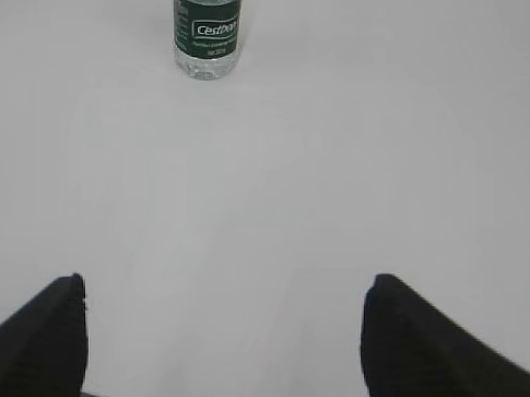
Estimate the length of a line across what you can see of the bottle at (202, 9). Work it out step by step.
True span ≈ 5.7 cm
Endpoints: (173, 9), (240, 9)
Span in pixels = 240 - 173 = 67 px
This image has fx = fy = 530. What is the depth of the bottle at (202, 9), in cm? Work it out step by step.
Depth = focal length * true span / span in pixels = 530 * 5.7 / 67 = 45.1 cm
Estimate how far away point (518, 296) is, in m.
0.38
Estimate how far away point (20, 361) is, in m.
0.09
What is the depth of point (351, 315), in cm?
36.0
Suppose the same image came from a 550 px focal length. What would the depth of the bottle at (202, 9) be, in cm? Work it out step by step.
Depth = focal length * true span / span in pixels = 550 * 5.7 / 67 = 46.8 cm
